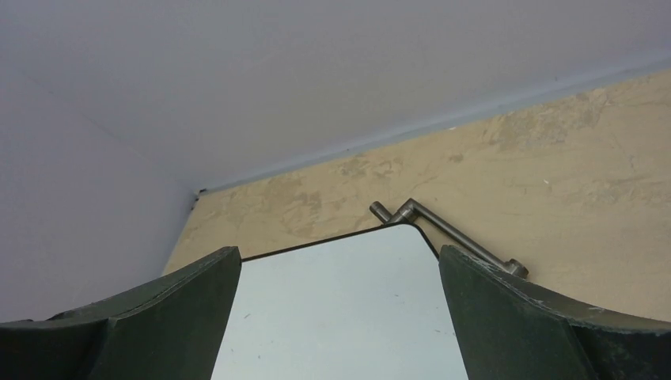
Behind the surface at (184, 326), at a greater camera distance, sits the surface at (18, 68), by 0.610 m.
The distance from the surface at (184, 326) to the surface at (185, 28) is 0.592 m.
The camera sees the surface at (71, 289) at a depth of 0.717 m.
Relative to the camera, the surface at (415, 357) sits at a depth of 0.336 m.
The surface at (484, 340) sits 0.094 m from the camera.
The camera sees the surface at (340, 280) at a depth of 0.401 m.
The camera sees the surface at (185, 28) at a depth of 0.552 m.
